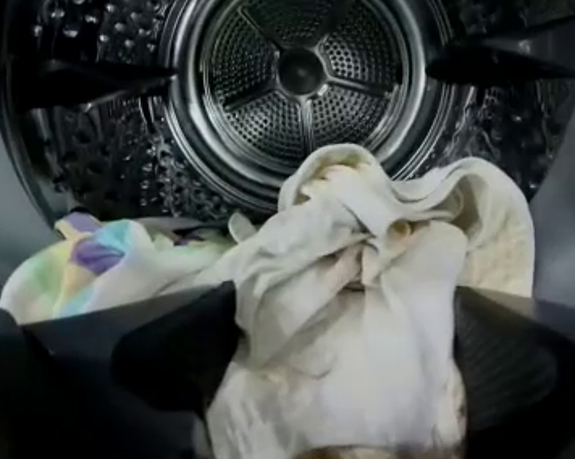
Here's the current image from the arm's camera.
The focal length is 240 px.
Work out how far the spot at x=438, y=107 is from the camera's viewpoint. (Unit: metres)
The camera is 0.342 m from the spot at x=438, y=107.
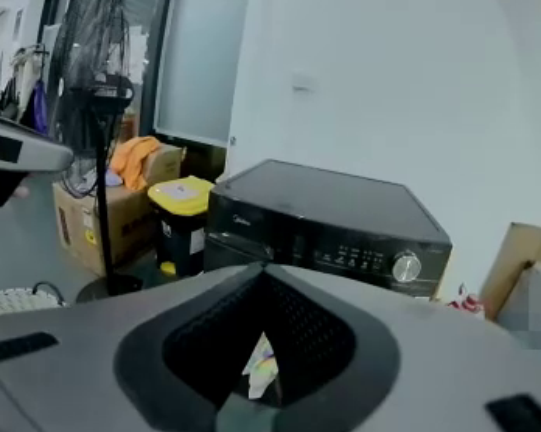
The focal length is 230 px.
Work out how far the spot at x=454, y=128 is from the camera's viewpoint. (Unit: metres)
The camera is 0.920 m from the spot at x=454, y=128.
